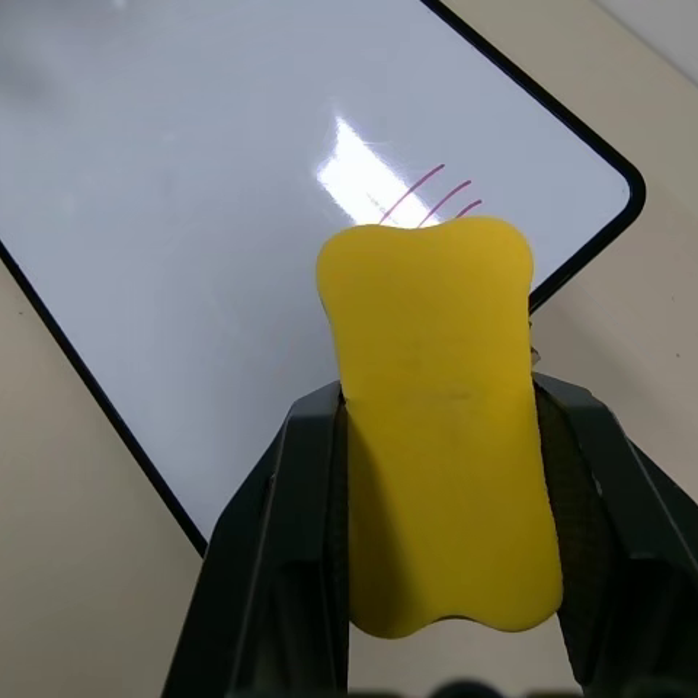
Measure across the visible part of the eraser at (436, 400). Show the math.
Real span ≈ 6.1 cm
Endpoints: (420, 228), (458, 618)
Span in pixels = √((458 − 420)² + (618 − 228)²) = 392 px
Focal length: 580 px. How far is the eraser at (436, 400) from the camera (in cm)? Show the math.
Distance = focal length × real span ÷ span in pixels = 580 × 6.1 ÷ 392 = 9.0 cm
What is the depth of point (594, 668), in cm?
7.0
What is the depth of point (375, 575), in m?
0.084
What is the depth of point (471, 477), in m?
0.085
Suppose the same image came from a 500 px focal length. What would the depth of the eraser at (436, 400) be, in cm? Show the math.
Distance = focal length × real span ÷ span in pixels = 500 × 6.1 ÷ 392 = 7.8 cm
